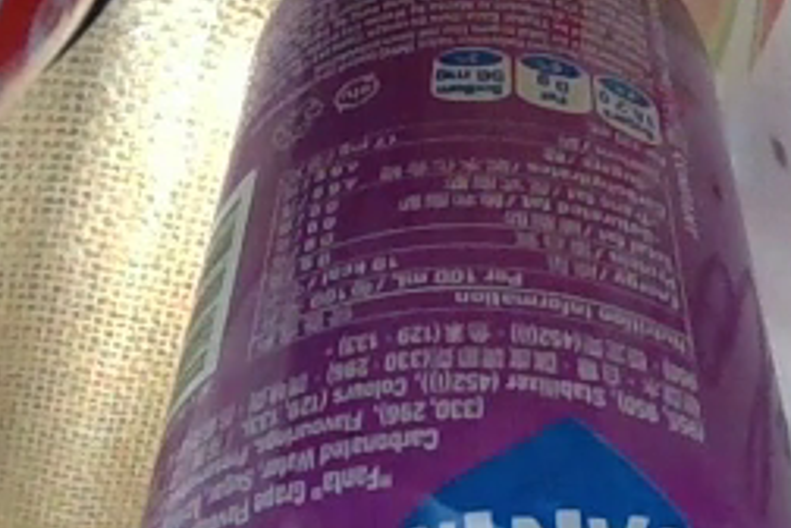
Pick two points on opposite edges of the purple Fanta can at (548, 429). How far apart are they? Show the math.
True span: about 6.0 cm
Edge pixels: (155, 482), (778, 398)
Span in pixels = sqrt((778 - 155)^2 + (482 - 398)^2) = 629 px
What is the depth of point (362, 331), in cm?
10.8
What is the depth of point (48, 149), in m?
0.193
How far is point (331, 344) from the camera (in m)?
0.108
